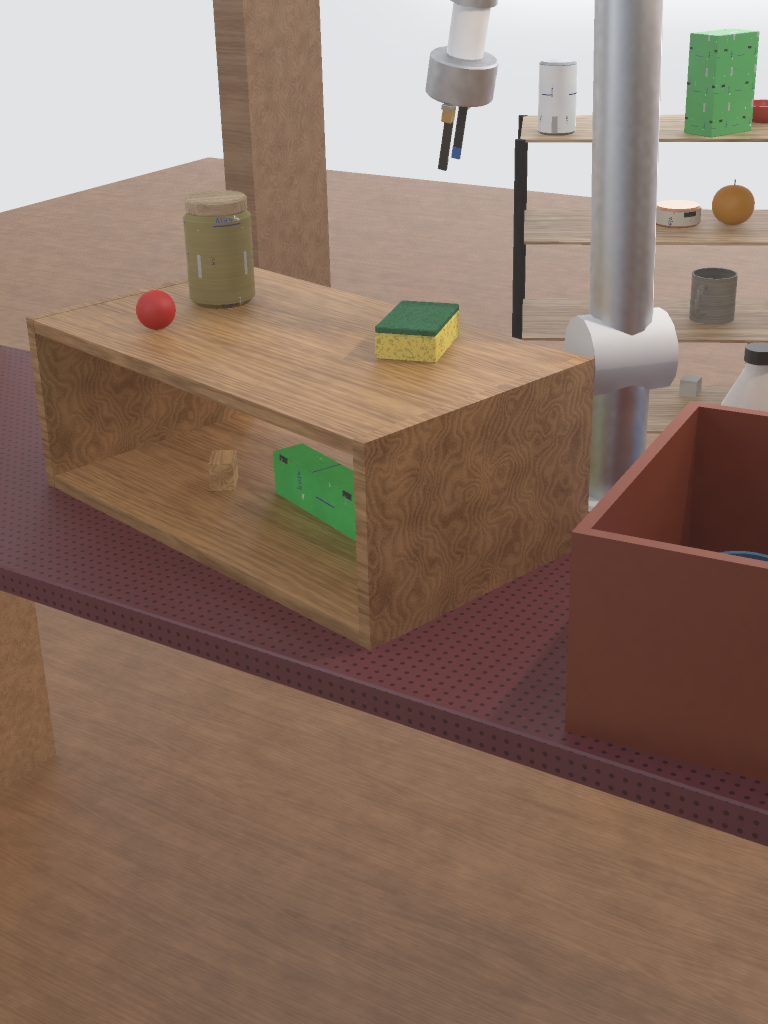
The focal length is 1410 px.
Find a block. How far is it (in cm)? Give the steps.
Position in the image: (223, 470)
Opposite edges: (223, 450), (223, 490)
Size in the image = 490 − 450 = 40 px
True size ≈ 4.4 cm
Depth = focal length × true size ÷ size in the image = 1410 × 4.4 ÷ 40 = 155.1 cm
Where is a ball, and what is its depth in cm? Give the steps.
Position in the image: (155, 309)
Opposite edges: (136, 310), (175, 310)
Size in the image = 175 − 136 = 39 px
True size ≈ 3.8 cm
Depth = focal length × true size ÷ size in the image = 1410 × 3.8 ÷ 39 = 137.4 cm
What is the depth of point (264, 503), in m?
1.458
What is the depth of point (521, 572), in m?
1.324
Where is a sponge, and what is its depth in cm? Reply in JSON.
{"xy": [417, 331], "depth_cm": 129.6}
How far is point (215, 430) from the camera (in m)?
1.652
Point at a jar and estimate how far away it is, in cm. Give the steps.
Position in the image: (219, 249)
Opposite edges: (215, 190), (222, 308)
Size in the image = √((222 − 215)² + (308 − 190)²) = 118 px
True size ≈ 12.2 cm
Depth = focal length × true size ÷ size in the image = 1410 × 12.2 ÷ 118 = 145.8 cm
